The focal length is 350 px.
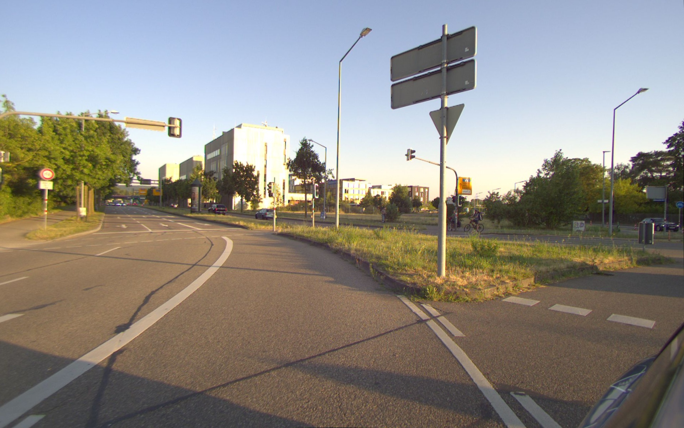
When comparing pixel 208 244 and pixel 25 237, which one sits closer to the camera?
pixel 208 244

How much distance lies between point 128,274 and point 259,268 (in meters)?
3.00

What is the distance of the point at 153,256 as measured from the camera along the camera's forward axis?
11326 millimetres

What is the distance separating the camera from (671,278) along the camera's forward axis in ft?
27.1

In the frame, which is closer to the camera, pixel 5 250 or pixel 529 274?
pixel 529 274

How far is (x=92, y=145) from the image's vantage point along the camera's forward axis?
28.0m

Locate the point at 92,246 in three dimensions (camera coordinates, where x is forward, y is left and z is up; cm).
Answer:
(1435, 992, -142)

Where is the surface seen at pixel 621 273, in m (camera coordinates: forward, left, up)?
(8.95, -7.20, -1.54)

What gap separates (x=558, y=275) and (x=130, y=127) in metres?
18.2

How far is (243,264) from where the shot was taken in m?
9.74

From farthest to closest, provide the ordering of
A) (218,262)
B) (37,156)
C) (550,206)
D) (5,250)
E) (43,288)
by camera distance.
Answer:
(550,206) > (37,156) > (5,250) > (218,262) > (43,288)

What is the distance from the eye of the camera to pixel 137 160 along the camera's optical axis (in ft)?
185

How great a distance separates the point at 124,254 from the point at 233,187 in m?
63.1

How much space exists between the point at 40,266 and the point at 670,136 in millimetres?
81918

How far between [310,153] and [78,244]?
35.7 m

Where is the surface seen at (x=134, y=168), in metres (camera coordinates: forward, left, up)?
(57.95, 33.33, 6.60)

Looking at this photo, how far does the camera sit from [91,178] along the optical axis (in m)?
29.6

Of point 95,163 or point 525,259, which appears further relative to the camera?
point 95,163

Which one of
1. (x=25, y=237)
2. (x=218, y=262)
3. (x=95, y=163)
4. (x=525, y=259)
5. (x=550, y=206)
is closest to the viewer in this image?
(x=525, y=259)

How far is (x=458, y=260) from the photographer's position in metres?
8.69

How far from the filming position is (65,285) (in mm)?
7080

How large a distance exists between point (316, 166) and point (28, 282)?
43996mm

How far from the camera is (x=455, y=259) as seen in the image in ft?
30.3
